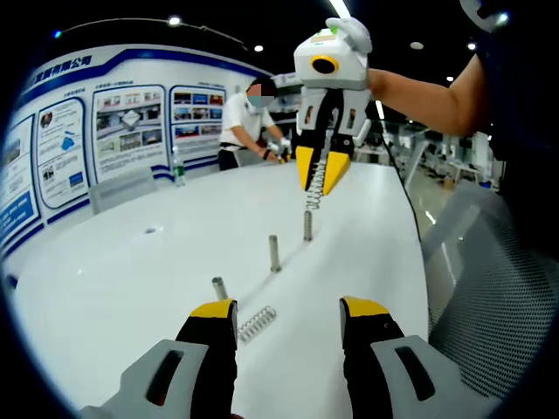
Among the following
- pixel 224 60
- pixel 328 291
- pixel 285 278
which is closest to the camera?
pixel 328 291

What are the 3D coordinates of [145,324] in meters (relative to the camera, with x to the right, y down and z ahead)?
(-0.176, 0.139, 0.153)

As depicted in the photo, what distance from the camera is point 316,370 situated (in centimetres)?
12.4

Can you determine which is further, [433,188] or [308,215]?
[433,188]

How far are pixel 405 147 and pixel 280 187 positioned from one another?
4429 millimetres

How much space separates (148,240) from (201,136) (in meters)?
2.235

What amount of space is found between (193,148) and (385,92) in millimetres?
2398

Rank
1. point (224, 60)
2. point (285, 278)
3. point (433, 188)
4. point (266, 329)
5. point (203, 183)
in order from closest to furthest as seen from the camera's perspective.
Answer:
point (266, 329) → point (285, 278) → point (203, 183) → point (224, 60) → point (433, 188)

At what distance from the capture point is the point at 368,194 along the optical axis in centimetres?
61.8

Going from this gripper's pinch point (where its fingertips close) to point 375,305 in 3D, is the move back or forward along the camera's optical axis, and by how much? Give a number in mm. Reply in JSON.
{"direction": "back", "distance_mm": 28}

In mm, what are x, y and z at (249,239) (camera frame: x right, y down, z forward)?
(-70, 49, 358)

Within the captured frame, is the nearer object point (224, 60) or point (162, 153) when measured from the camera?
point (162, 153)

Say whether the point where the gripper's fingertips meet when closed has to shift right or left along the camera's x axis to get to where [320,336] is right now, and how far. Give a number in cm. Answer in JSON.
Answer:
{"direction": "right", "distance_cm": 3.3}

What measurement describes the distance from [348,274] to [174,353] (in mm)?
250

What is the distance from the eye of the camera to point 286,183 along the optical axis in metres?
0.790

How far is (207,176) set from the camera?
1.083 meters

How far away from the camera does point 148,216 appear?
0.499 m

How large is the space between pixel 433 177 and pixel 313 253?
5.612m

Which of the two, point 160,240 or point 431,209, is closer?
point 160,240

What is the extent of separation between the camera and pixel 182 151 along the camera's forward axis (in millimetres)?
1956

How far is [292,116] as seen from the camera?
2.214 metres

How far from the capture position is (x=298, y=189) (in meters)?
0.688

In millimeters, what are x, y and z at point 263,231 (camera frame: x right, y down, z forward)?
(-45, 36, 389)

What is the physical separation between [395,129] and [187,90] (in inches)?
177.17

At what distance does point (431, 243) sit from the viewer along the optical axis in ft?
0.907

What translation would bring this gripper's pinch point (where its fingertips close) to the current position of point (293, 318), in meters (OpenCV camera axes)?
(0.006, 0.060, 0.072)

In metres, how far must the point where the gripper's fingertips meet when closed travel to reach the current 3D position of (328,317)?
0.103
